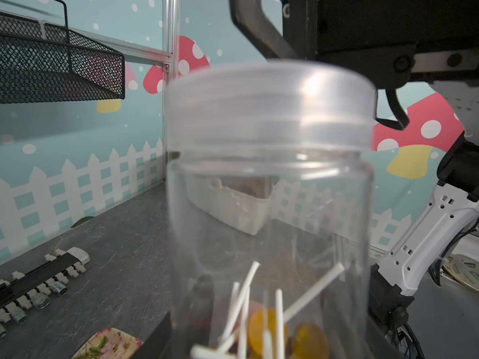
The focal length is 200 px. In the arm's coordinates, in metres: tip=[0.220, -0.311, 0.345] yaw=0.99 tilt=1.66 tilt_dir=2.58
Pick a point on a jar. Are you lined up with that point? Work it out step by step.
Jar: at (270, 176)
Spot straight below the gripper: (264, 287)
Offset right in the picture ≈ -0.009 m (as if seen from straight overhead; perspective puts the point's pixel right of the landing spot)
Offset up in the picture ≈ -0.008 m (as if seen from straight overhead; perspective puts the point's pixel above the landing spot)
Picture right, in the arm's axes = (cos(yaw), sin(yaw)) = (cos(0.99), sin(0.99)) = (0.549, 0.836)
Picture up, in the arm's axes = (-sin(yaw), cos(yaw)) = (-0.836, 0.549)
Move = offset right · picture right + offset up · picture up = -0.009 · (0.549, 0.836) + (-0.008) · (-0.836, 0.549) = (0.002, -0.012) m
Goal = tip + move = (0.220, -0.311) + (0.002, -0.012) = (0.222, -0.323) m
Length of the move = √(0.002² + (-0.012)²) = 0.012 m
Lined up (within 0.02 m)? 0.012 < 0.02, so yes
